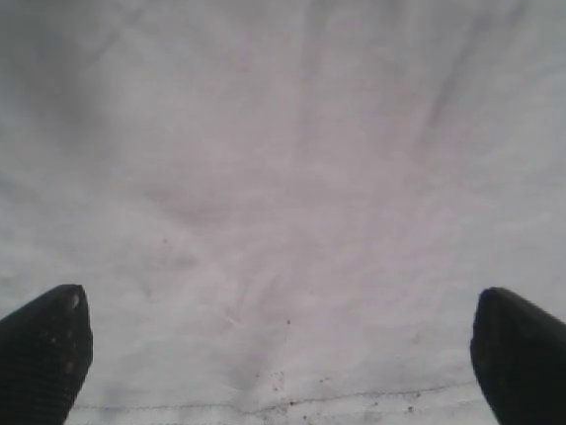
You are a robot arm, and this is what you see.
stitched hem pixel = (x=265, y=405)
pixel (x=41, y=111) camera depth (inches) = 5.5
